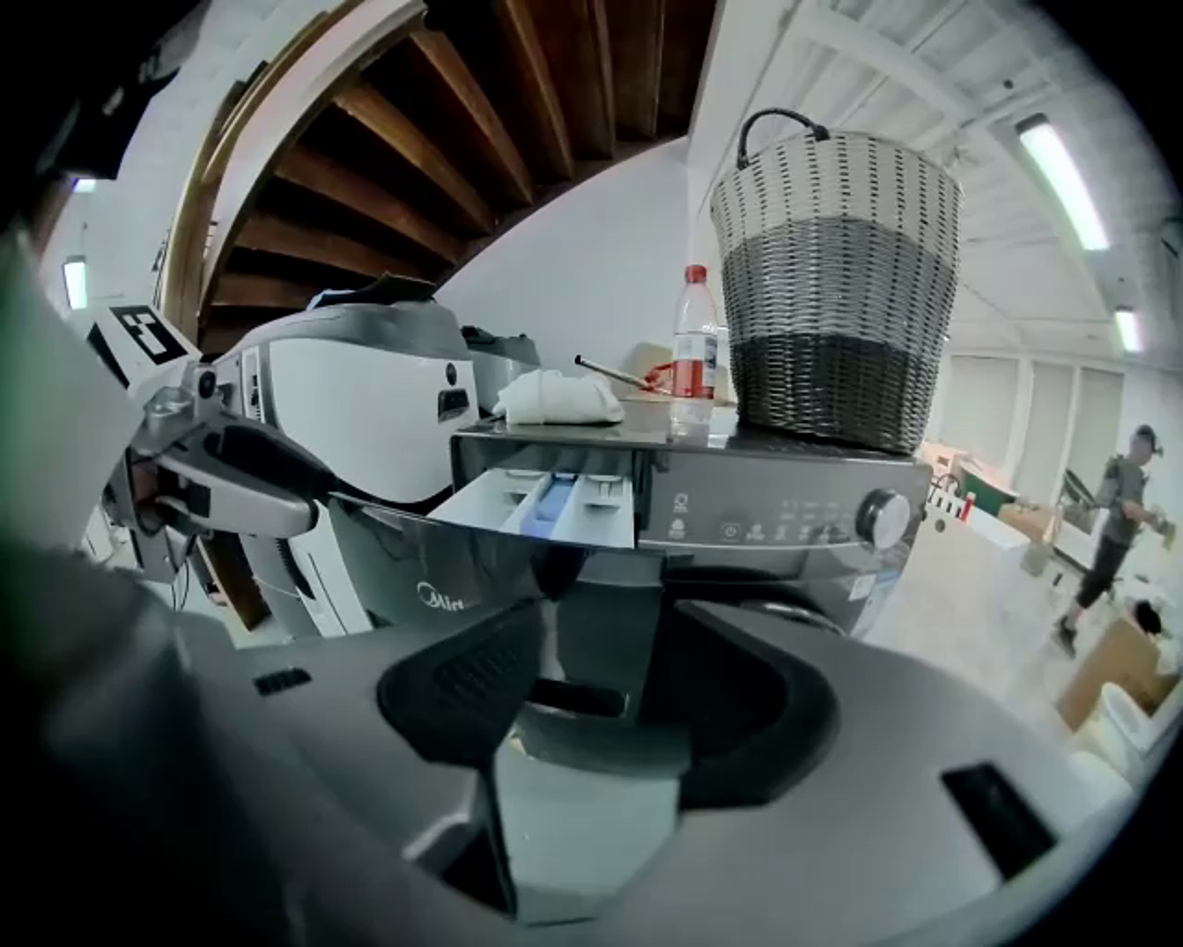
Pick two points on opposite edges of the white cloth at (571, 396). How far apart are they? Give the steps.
Actual size ≈ 13.7 cm
Edges: (497, 399), (614, 395)
Size in pixels = √((614 − 497)² + (399 − 395)²) = 117 px
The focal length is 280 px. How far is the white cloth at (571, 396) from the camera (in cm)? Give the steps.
Depth = focal length × actual size / size in pixels = 280 × 13.7 / 117 = 32.8 cm
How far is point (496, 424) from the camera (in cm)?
30.6
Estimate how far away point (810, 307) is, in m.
0.273
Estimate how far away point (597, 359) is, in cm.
161.6
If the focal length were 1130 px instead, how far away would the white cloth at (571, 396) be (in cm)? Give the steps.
Depth = focal length × actual size / size in pixels = 1130 × 13.7 / 117 = 132.3 cm
